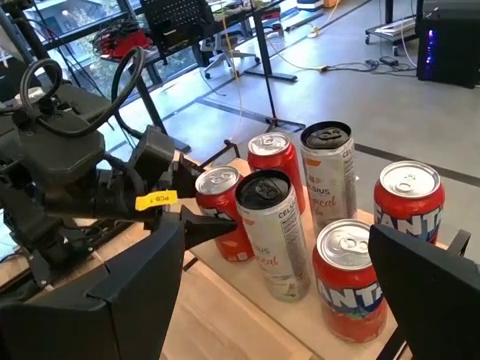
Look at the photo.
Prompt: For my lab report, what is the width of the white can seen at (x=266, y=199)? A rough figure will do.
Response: 5 centimetres

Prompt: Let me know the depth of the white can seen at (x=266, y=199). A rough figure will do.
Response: 29 centimetres

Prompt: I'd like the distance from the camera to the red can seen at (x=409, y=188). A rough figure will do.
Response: 31 centimetres

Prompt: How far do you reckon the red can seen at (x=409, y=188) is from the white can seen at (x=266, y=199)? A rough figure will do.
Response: 14 centimetres

